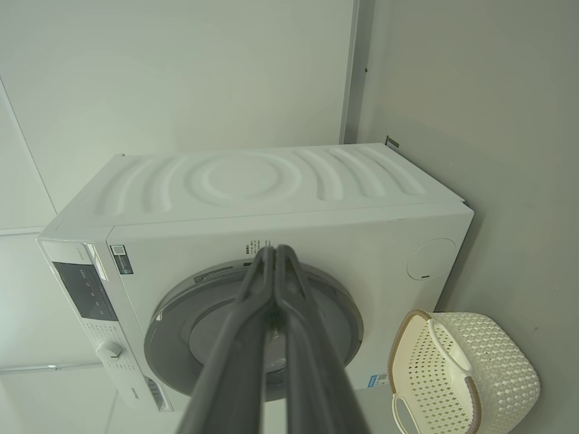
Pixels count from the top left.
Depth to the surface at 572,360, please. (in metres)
0.432 m

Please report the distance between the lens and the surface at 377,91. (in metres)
1.104 m

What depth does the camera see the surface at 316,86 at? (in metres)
1.100 m

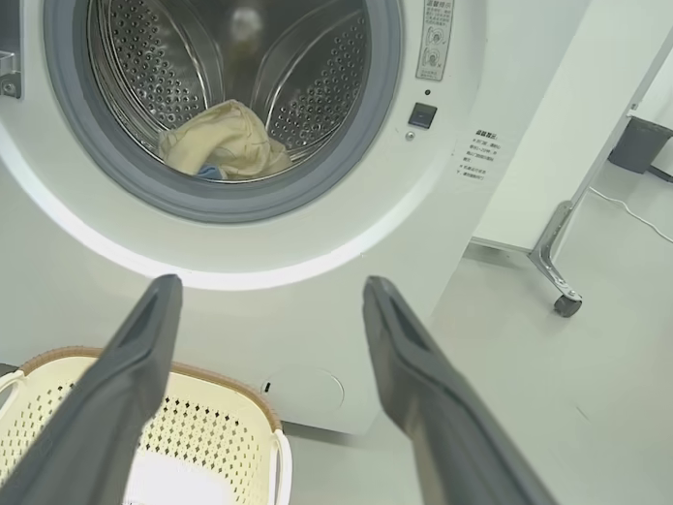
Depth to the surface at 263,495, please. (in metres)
0.466 m

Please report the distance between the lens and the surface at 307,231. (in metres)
0.538 m

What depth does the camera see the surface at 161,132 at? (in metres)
0.562 m

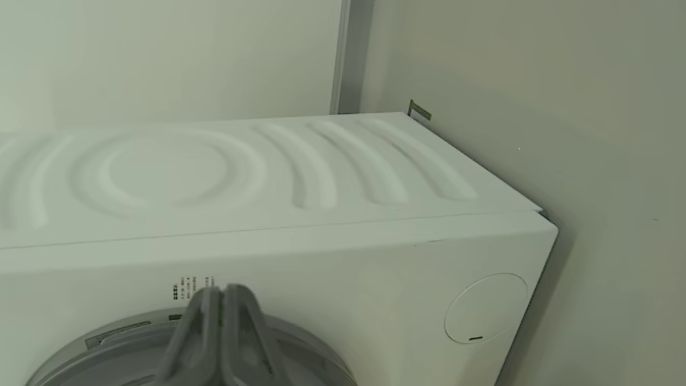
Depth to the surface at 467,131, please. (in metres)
0.912 m

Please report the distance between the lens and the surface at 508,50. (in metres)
0.824 m

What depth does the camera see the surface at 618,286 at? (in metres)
0.617 m

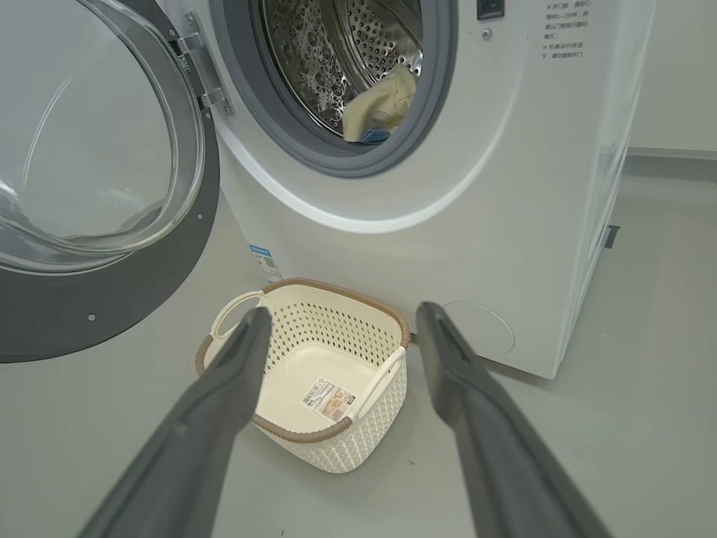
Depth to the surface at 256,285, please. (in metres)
0.924 m

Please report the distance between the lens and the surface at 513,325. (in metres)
0.500 m

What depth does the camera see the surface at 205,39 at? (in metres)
0.530 m

